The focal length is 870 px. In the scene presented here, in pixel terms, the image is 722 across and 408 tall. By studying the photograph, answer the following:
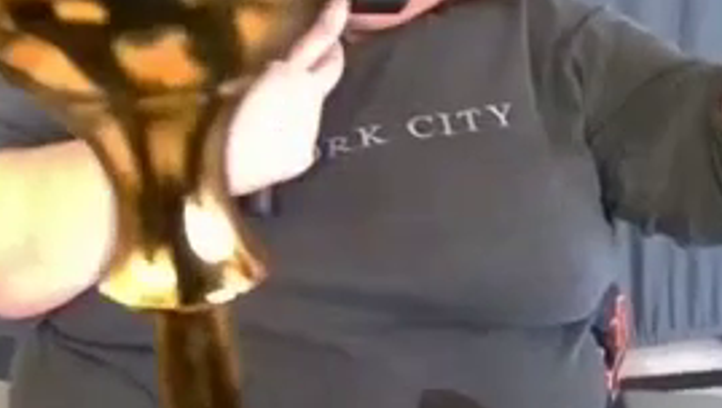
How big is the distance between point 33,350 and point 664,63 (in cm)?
52.3

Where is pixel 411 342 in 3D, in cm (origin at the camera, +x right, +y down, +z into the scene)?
(3.3, 9.3, 58.4)

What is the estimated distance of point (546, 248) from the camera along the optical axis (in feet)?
2.113

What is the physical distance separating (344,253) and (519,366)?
5.79 inches

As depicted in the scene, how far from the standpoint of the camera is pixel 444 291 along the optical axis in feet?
1.986

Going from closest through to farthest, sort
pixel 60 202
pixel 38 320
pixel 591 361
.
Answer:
pixel 60 202 < pixel 38 320 < pixel 591 361

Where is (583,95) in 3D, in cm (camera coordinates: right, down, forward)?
(16.8, -8.2, 70.0)

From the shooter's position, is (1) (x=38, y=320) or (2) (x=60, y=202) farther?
(1) (x=38, y=320)

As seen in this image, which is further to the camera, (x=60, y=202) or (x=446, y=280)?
(x=446, y=280)

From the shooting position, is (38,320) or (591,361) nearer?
(38,320)

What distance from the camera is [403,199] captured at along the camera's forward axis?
621 millimetres

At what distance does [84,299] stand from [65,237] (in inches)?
2.27

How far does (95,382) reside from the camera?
576mm

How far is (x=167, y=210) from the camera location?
7.1cm

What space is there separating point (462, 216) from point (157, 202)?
56.4 centimetres

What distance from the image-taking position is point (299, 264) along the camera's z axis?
23.07 inches

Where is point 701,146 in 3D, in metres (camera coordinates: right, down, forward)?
(0.246, -0.040, 0.673)

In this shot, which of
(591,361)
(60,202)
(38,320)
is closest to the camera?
(60,202)

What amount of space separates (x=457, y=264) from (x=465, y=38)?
177mm

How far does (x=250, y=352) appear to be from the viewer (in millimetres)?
551

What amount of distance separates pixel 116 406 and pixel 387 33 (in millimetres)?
337

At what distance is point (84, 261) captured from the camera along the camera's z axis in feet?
1.766

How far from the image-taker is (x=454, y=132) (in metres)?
0.648
